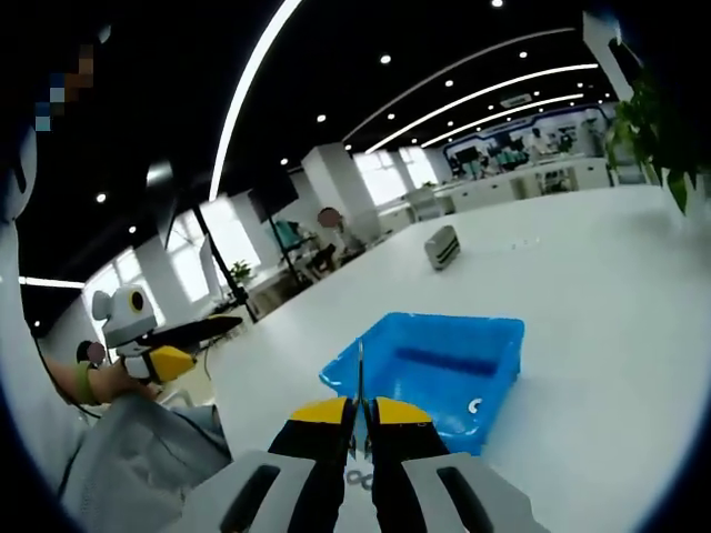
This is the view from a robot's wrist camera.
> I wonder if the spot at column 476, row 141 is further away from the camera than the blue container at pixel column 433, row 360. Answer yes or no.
Yes
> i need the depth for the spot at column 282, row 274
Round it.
Approx. 2.1m
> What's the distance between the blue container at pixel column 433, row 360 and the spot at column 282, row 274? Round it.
Approx. 2.0m
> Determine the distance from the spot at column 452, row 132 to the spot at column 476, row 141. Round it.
Approx. 0.7m
